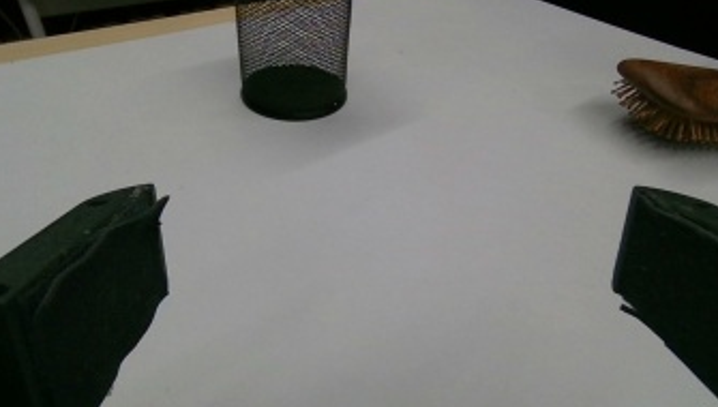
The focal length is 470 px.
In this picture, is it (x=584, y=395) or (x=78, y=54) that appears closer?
(x=584, y=395)

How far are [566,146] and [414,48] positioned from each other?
193mm

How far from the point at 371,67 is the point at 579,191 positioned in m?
0.213

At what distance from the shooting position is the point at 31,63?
0.380 m

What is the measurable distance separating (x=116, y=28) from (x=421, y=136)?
367 mm

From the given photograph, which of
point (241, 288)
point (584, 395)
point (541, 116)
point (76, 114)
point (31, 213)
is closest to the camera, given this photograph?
point (584, 395)

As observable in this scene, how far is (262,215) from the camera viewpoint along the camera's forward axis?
26.3 centimetres

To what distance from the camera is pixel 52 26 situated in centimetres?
153.7

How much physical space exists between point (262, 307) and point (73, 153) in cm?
17.4

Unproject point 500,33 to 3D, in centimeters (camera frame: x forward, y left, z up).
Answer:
(51.6, -15.8, 19.0)

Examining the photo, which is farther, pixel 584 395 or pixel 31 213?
pixel 31 213

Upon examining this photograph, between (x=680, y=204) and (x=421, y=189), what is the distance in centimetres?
21.4

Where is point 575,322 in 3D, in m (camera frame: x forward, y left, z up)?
(0.223, -0.104, -0.057)

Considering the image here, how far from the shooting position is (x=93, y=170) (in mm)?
281

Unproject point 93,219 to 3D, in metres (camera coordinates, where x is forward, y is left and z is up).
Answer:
(0.073, 0.042, -0.003)

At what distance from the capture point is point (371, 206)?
275 millimetres

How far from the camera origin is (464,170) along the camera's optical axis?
312 millimetres

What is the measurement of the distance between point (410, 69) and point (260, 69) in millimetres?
159

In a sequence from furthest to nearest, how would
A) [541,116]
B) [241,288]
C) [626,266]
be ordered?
[541,116] > [241,288] > [626,266]

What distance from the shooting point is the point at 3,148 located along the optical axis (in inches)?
11.39

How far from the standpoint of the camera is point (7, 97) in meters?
0.336

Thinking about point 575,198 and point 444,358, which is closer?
point 444,358

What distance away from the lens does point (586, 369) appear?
8.02 inches
